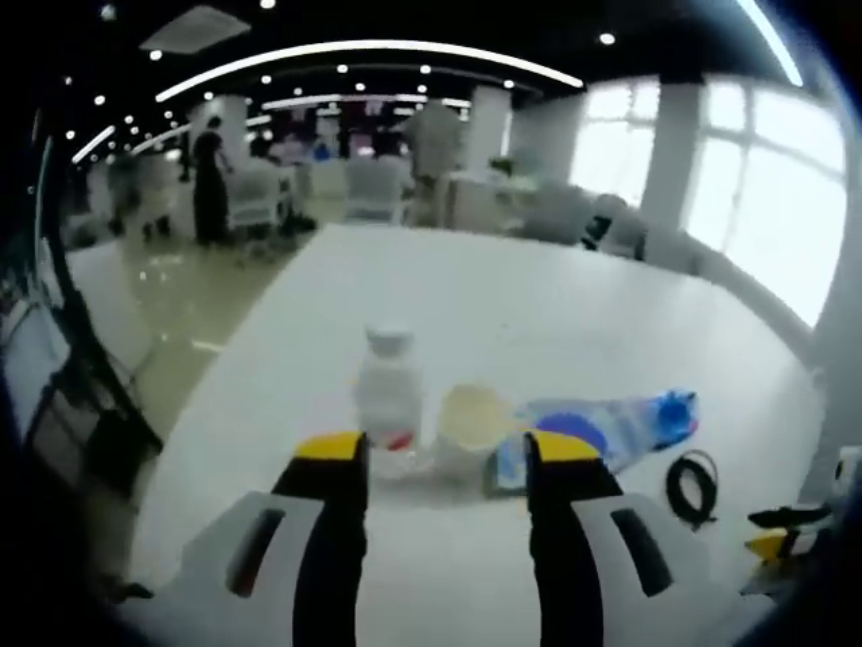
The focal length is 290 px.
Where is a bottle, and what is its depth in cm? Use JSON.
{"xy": [387, 391], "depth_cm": 18.3}
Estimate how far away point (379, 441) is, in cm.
20.3
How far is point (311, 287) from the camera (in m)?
0.54
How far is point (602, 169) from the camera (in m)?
3.02
